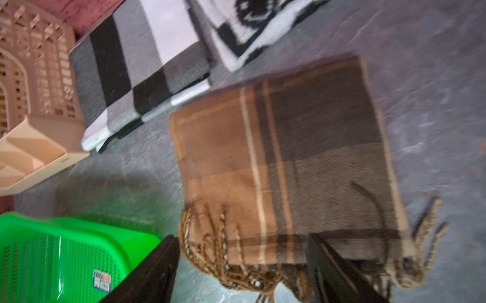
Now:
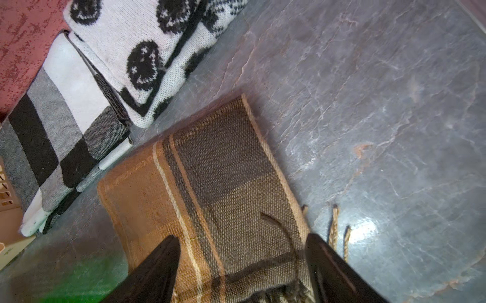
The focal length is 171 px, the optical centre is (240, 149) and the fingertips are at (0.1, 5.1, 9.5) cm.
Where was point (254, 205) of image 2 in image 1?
[345, 173]
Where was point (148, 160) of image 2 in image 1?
[234, 102]
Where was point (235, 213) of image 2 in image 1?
[321, 176]
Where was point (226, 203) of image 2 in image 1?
[313, 163]
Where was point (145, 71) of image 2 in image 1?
[259, 6]
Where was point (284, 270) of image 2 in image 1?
[369, 245]
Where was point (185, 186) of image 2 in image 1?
[270, 136]
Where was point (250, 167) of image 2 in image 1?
[353, 132]
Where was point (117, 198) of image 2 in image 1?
[189, 134]
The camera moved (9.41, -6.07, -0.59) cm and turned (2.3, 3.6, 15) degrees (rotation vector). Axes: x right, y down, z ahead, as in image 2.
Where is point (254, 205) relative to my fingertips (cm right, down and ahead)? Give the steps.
In image 1: (345, 173)
Lens distortion: small
With the camera's turn undone = (345, 173) rotated by (-2.3, -3.6, -15) degrees = (335, 153)
Shift in x = 335 - 254 = 81 px
Pixels from centre = 335 - 240 = 95 px
Depth = (focal length * move right - pixels from centre * move ahead) / shift = (171 * 9.41 - 95 * (-0.59)) / 81 = (1609.11 - (-56.05)) / 81 = 1665.16 / 81 = 20.6 cm
Right of the camera: about 1.7 cm
Down from the camera: about 6.3 cm
Offset = (right, down, depth) - fingertips = (1.7, 6.3, 20.6) - (0.1, 5.1, 9.5) = (1.6, 1.2, 11.1) cm
Between the fingers? no
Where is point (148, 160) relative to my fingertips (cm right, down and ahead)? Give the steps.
In image 1: (234, 102)
Lens distortion: small
With the camera's turn undone = (234, 102) rotated by (-2.3, -3.6, -15) degrees = (212, 113)
Shift in x = 212 - 148 = 64 px
Pixels from centre = 212 - 240 = -28 px
Depth = (focal length * move right - pixels from centre * move ahead) / shift = (171 * 9.41 - (-28) * (-0.59)) / 64 = (1609.11 - 16.52) / 64 = 1592.59 / 64 = 24.9 cm
Right of the camera: about -13.5 cm
Down from the camera: about 1.4 cm
Offset = (right, down, depth) - fingertips = (-13.5, 1.4, 24.9) - (0.1, 5.1, 9.5) = (-13.6, -3.7, 15.4) cm
Between the fingers? no
